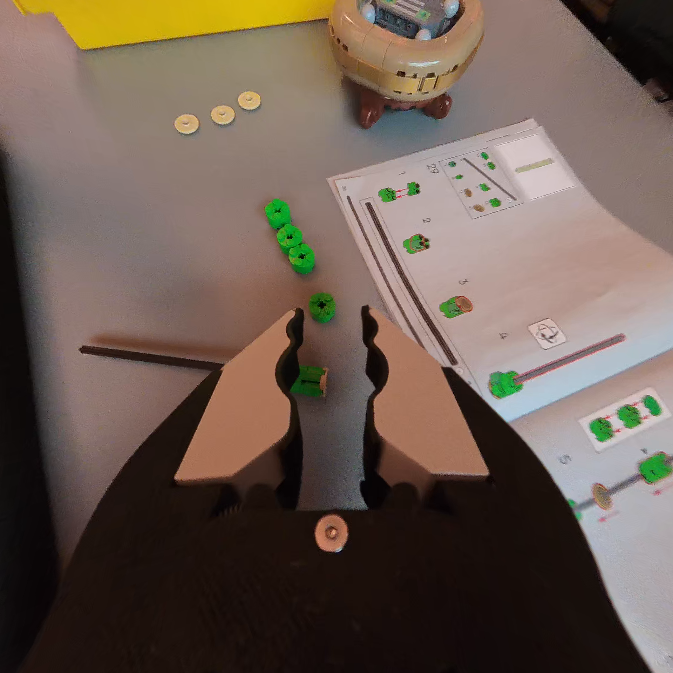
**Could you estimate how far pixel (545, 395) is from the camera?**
15.6 cm

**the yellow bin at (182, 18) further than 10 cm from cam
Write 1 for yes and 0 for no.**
1

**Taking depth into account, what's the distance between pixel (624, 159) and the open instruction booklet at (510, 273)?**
15.2 cm

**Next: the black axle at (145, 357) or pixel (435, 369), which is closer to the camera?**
Pixel (435, 369)

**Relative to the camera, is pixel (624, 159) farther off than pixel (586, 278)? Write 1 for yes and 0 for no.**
1

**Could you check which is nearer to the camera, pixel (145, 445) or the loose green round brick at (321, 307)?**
Pixel (145, 445)

